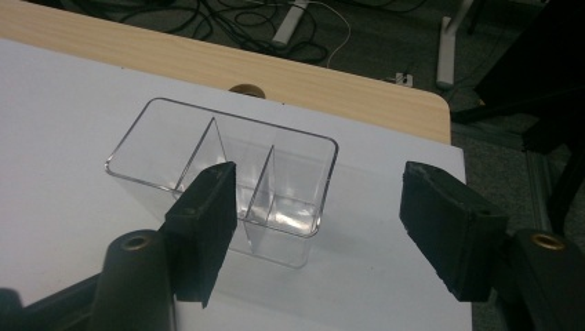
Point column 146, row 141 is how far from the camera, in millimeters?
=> 198 mm
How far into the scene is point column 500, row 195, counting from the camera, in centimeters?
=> 103.8 cm
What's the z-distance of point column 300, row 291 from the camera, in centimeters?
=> 23.7 cm
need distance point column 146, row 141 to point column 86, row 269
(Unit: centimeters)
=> 12.7 cm
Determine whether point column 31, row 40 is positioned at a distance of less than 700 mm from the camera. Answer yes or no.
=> yes
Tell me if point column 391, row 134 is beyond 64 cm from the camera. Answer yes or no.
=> no
